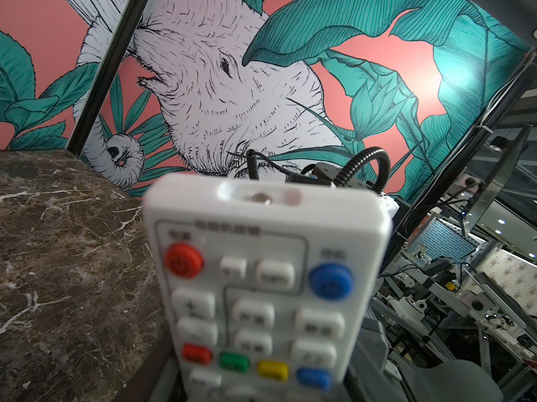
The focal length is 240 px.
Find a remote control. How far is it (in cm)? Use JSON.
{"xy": [268, 253], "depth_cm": 4.7}
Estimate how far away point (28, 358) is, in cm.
30.0
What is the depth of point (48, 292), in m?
0.377
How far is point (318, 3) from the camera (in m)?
0.652
